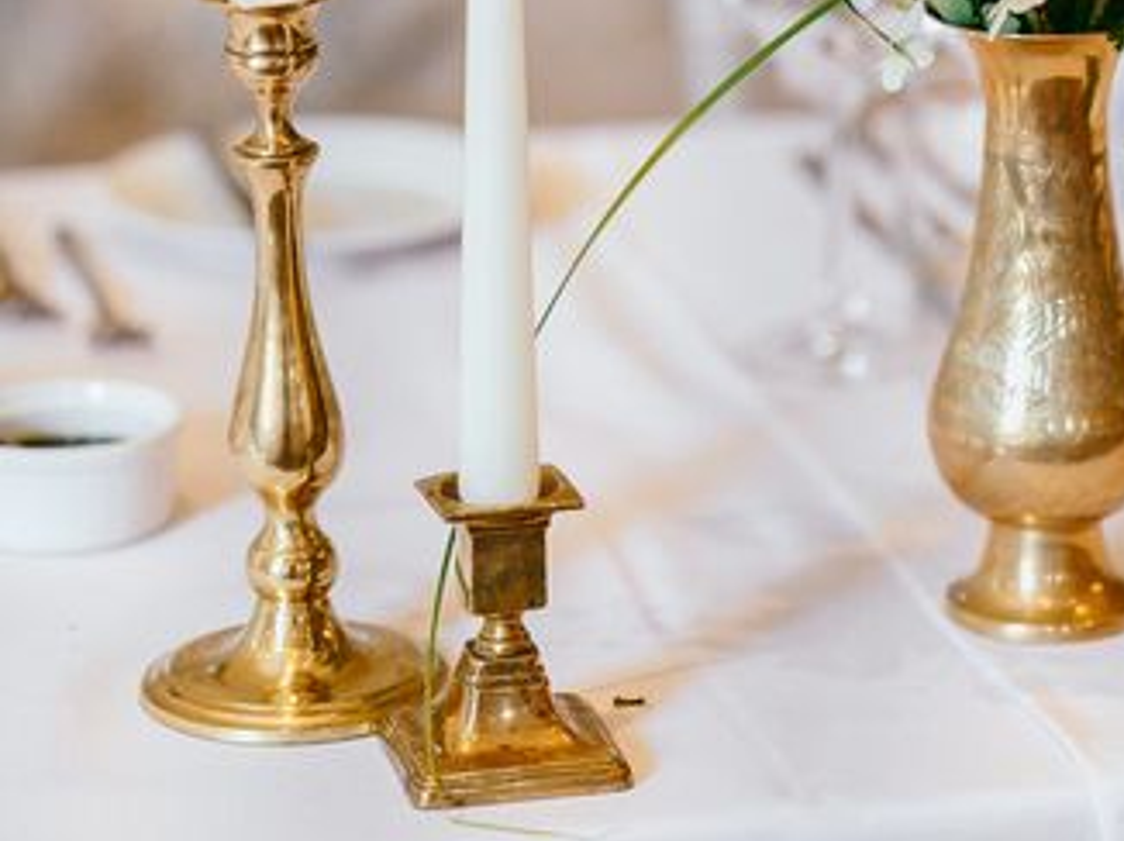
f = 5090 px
Q1. Okay, the gold bud vase at x=1042, y=353 versus the clear drinking glass at x=832, y=153: which one's closer to the camera?
A1. the gold bud vase

Q2. Is the white taper candle at x=494, y=122 in excess of 10 feet from the lens? Answer yes or no.
A2. no

Q3. Where along the depth axis is the brass candlestick at x=281, y=453, counting from the camera?
A3. approximately 4.7 feet

Q4. In this picture, how far from the camera is the spot at pixel x=356, y=336?
A4. approximately 5.8 feet

Q5. What's the depth to the spot at pixel x=115, y=660?
A5. approximately 4.8 feet

Q6. Tell me how far into the scene the spot at pixel x=505, y=484 sits, measured from the camera.
A6. approximately 4.5 feet

Q7. Checking: how far is the spot at pixel x=901, y=794 from my camera right now?
A7. approximately 4.5 feet

